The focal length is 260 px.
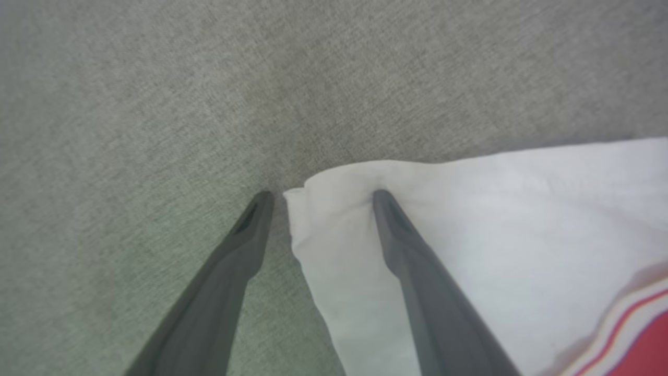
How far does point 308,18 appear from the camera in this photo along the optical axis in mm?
99

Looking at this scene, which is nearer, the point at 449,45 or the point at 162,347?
the point at 162,347

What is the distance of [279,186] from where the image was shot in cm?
10.5

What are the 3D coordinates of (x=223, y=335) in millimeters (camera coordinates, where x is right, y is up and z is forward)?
(-29, -41, 65)

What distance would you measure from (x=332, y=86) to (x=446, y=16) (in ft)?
0.178

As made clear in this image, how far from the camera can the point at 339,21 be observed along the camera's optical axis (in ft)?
0.326

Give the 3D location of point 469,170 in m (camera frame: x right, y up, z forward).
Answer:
(0.056, 0.004, 0.103)

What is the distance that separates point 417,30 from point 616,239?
0.389ft

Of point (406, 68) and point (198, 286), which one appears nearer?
point (198, 286)

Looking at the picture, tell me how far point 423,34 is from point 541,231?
98mm

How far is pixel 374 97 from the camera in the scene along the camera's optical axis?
103 mm

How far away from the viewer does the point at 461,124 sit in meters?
0.104

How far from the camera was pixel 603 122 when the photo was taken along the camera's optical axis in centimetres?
9.6

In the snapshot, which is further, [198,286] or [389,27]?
[389,27]

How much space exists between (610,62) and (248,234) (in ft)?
0.512

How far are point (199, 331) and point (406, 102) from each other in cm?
10.2

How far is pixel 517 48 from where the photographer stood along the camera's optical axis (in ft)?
0.328

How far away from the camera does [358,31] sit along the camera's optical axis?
10.0 centimetres

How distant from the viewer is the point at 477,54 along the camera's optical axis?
102mm

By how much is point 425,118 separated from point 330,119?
3.9 centimetres

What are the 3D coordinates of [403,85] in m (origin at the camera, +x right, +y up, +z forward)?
(0.028, 0.039, 0.103)
